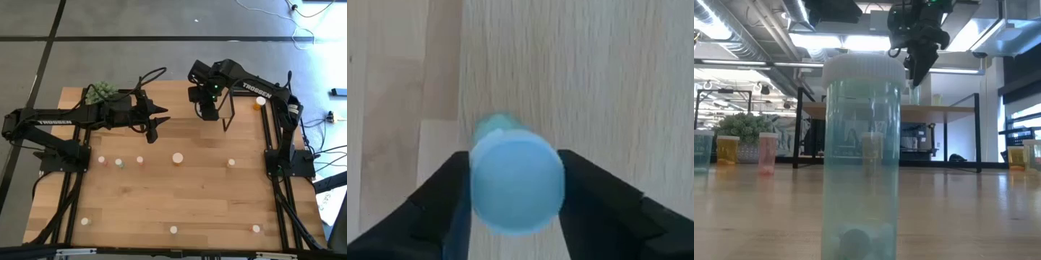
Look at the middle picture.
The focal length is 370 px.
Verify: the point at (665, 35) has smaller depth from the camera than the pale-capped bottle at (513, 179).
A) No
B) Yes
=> A) No
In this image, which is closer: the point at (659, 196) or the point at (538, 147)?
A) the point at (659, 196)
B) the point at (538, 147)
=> B) the point at (538, 147)
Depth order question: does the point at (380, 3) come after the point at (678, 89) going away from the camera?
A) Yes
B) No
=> A) Yes
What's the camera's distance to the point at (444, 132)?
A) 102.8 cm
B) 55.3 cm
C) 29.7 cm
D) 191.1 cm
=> C) 29.7 cm
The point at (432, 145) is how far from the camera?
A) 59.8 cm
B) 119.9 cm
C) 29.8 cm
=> C) 29.8 cm
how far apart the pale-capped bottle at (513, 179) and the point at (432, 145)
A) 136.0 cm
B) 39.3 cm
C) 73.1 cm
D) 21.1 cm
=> D) 21.1 cm
